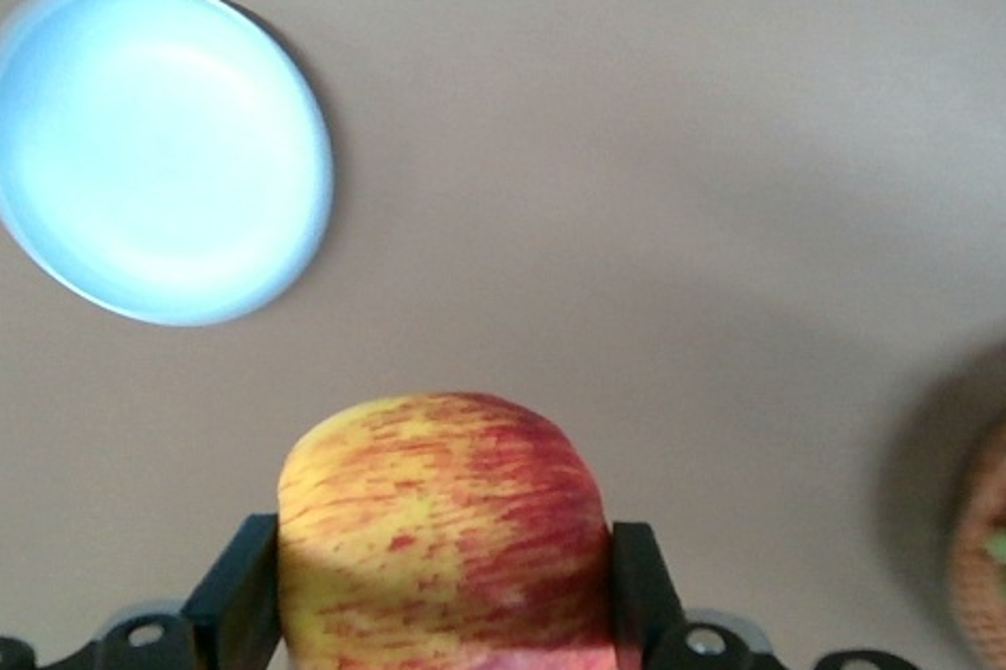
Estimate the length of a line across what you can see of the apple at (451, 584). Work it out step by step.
True size ≈ 5.6 cm
Edge pixels: (281, 593), (607, 577)
Apparent size = √((607 - 281)² + (593 - 577)²) = 326 px
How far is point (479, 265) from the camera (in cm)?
50.8
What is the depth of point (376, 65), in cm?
47.1
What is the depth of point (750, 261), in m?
0.502
